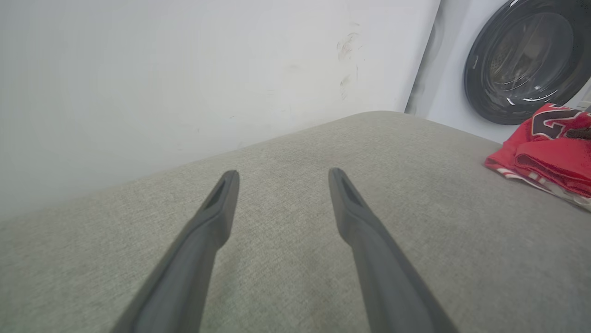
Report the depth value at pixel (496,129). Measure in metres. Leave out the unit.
0.834

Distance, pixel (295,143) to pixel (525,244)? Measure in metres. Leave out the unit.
0.255

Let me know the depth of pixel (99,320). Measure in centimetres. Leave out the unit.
11.1

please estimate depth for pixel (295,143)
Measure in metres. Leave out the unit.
0.322

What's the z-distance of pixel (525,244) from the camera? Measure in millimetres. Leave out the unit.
174

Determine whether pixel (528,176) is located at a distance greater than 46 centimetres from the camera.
No

